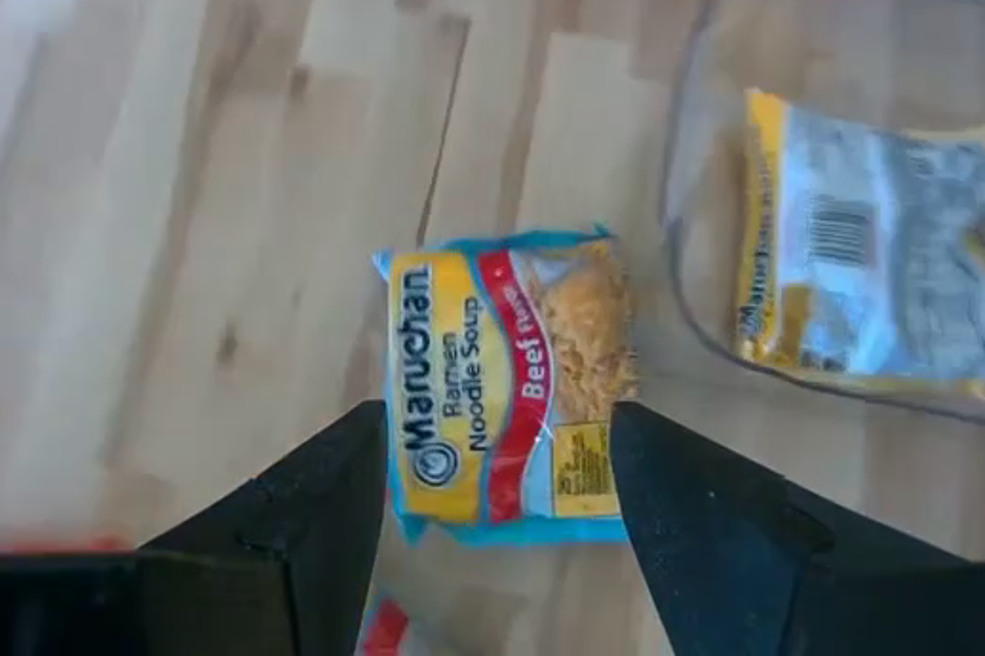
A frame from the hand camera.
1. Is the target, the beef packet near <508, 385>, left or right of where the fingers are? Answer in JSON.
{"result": "right"}
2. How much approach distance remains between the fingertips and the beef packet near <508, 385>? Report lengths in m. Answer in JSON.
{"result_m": 0.139}
